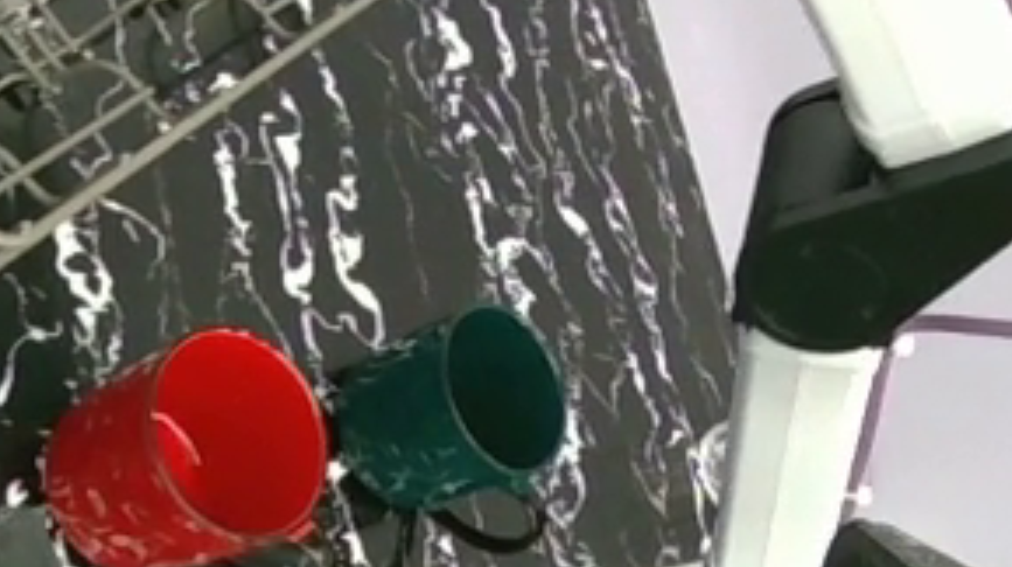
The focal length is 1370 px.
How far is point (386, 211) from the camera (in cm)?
77.2
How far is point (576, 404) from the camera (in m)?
0.85
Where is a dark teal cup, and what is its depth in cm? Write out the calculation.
Pixel: (446, 414)
Endpoints: (435, 325), (464, 497)
Size in pixels = √((464 - 435)² + (497 - 325)²) = 174 px
Physical size ≈ 8.6 cm
Depth = focal length · physical size / size in pixels = 1370 · 8.6 / 174 = 67.7 cm
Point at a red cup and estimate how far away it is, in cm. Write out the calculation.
Pixel: (229, 463)
Endpoints: (48, 493), (321, 415)
Size in pixels = √((321 - 48)² + (493 - 415)²) = 284 px
Physical size ≈ 11.5 cm
Depth = focal length · physical size / size in pixels = 1370 · 11.5 / 284 = 55.5 cm
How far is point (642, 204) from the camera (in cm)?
98.0
